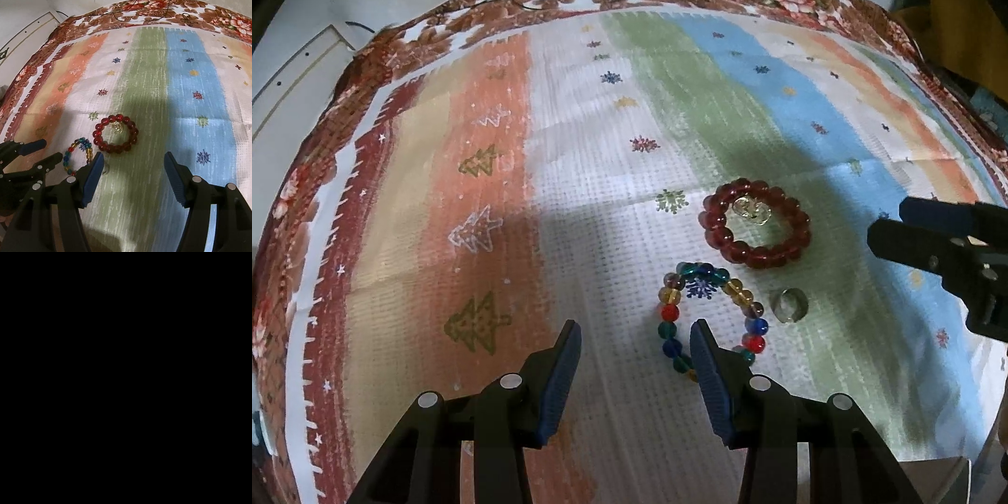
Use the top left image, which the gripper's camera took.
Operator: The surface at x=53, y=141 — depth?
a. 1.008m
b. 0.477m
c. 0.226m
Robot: c
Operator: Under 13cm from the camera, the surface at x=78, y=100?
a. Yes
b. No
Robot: b
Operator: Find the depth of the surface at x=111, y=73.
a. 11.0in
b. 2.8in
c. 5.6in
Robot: a
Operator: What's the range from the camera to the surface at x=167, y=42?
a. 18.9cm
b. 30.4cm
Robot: b
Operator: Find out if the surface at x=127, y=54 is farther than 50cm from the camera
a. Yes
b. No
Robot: b
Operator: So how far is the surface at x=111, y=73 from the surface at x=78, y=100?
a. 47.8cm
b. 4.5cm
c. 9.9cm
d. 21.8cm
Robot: c
